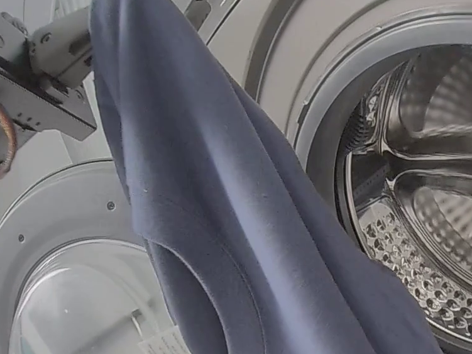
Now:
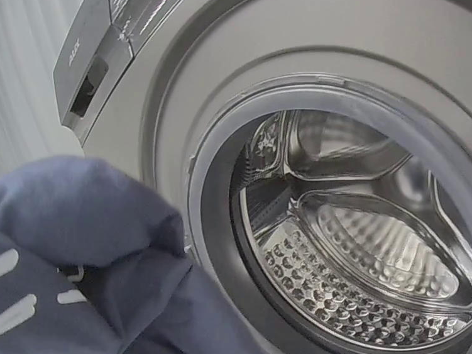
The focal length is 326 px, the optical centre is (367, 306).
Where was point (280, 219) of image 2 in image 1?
[373, 199]
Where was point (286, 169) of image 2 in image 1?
[384, 146]
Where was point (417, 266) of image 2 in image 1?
out of view
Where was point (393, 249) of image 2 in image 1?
out of view
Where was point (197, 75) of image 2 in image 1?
[319, 11]
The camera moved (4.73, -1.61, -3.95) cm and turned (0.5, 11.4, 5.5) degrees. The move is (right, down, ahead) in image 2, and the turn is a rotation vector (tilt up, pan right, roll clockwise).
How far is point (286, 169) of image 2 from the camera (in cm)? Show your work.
In image 1: (384, 146)
Lens distortion: too large to triangulate
Depth ≈ 56.6 cm
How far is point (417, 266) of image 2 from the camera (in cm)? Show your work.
In image 1: out of view, so can't triangulate
Depth ≈ 58.3 cm
